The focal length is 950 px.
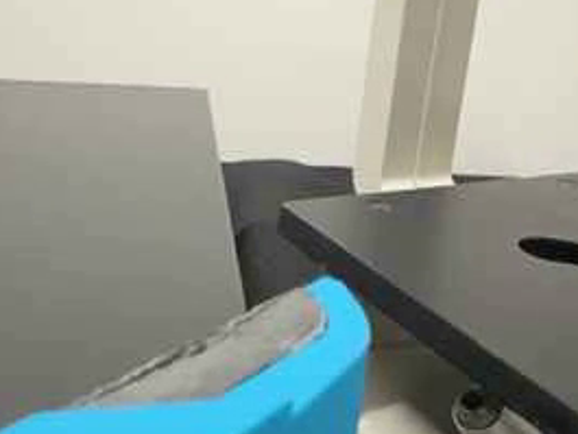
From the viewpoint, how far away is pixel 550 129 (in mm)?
1058

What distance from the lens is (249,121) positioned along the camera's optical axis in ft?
3.381

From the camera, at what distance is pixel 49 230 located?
0.382m

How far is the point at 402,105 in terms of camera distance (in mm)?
416

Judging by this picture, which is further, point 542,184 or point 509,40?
point 509,40

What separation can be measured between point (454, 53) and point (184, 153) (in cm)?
15.6

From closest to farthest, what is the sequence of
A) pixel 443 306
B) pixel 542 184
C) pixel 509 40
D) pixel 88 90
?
pixel 443 306 → pixel 542 184 → pixel 88 90 → pixel 509 40

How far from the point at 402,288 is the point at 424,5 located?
153 mm

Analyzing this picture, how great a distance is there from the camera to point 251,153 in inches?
41.14

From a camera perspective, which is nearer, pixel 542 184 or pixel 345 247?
pixel 345 247

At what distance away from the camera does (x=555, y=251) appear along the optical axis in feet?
1.159

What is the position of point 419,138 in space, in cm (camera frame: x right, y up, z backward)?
(5.8, 3.5, -42.6)

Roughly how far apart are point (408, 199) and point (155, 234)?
0.104 meters

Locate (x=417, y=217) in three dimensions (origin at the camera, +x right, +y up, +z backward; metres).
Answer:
(0.048, 0.000, -0.363)

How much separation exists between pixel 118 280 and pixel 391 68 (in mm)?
152

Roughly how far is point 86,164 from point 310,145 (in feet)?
1.968

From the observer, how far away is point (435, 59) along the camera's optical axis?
41.4cm

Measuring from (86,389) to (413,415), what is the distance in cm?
16.2

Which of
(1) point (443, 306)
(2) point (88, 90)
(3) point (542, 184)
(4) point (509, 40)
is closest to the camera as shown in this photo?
(1) point (443, 306)

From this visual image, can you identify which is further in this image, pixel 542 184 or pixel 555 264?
pixel 542 184

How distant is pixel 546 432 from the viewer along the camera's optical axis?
25.0 cm

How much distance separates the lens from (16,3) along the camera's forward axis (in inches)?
37.55

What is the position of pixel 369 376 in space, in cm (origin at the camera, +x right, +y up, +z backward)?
(3.2, -6.5, -39.2)
